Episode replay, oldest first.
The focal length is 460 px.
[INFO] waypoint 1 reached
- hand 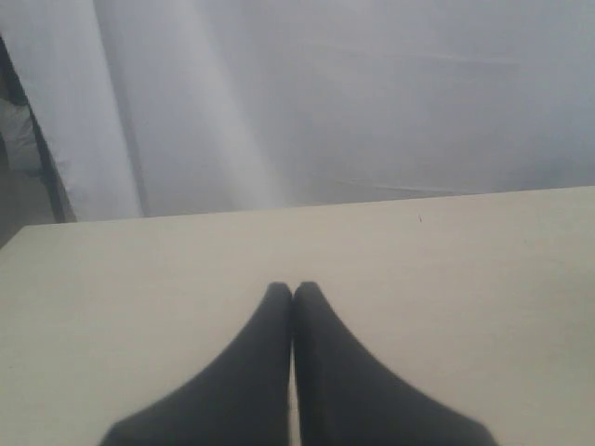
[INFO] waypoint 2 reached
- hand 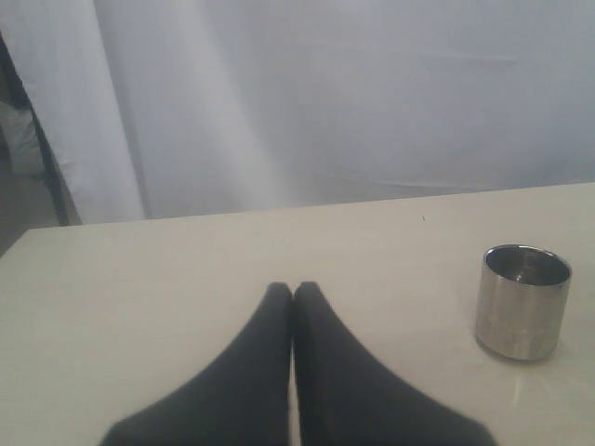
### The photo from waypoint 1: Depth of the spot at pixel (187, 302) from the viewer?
505 millimetres

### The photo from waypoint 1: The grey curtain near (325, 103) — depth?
864 millimetres

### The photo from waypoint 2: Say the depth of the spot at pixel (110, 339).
455 millimetres

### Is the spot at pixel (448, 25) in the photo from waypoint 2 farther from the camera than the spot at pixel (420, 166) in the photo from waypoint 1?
No

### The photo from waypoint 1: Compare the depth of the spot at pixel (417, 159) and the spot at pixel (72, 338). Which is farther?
The spot at pixel (417, 159)

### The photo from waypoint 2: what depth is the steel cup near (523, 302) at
363 millimetres

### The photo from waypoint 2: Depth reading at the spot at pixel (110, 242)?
649 millimetres

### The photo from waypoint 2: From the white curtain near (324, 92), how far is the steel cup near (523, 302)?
556 millimetres

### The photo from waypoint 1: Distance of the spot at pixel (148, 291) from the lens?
531 millimetres

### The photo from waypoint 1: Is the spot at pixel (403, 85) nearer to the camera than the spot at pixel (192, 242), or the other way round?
The spot at pixel (192, 242)

